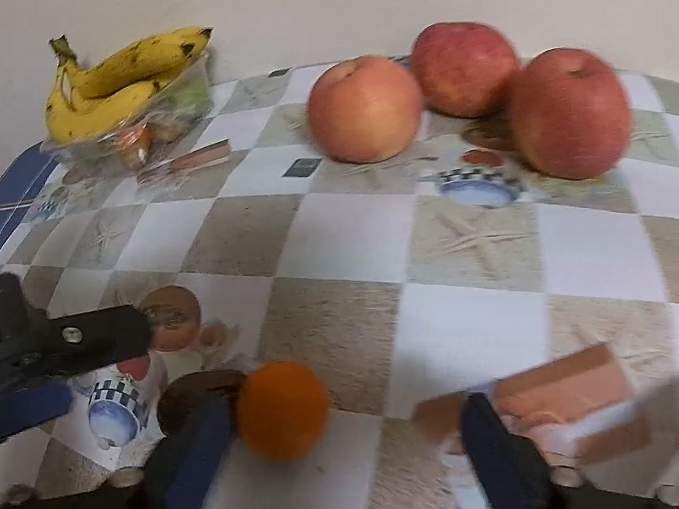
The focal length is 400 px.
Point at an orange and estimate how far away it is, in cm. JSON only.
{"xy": [284, 404], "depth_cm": 13.8}
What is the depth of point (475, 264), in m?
0.179
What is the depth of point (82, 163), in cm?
33.7
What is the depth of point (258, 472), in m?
0.157
